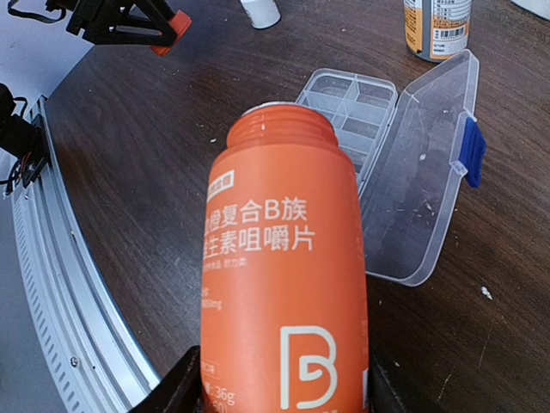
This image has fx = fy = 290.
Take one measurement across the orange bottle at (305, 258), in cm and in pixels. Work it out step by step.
Physical span: about 4.6 cm
Edges: (204, 258), (363, 258)
Span in the image = 363 - 204 = 159 px
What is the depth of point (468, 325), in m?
0.126
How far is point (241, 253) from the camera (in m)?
0.072
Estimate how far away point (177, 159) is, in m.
0.238
